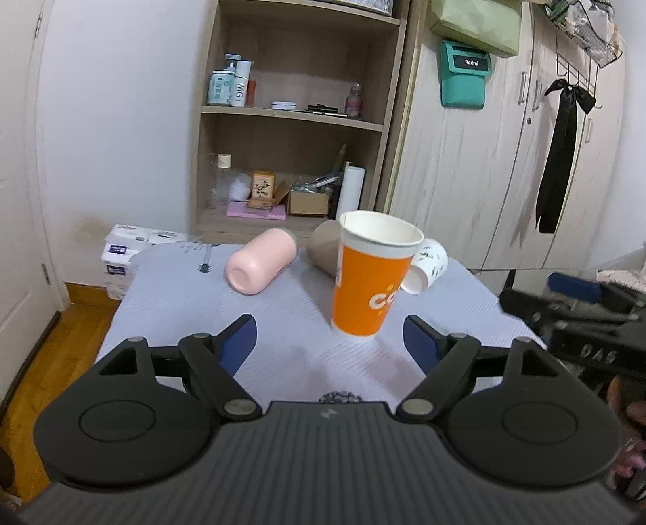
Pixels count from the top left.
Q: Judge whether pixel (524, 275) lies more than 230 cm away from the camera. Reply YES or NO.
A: NO.
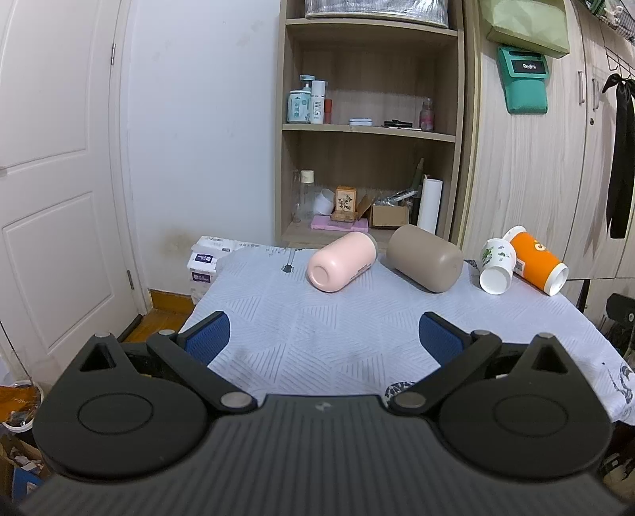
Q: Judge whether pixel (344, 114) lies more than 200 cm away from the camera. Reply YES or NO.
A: NO.
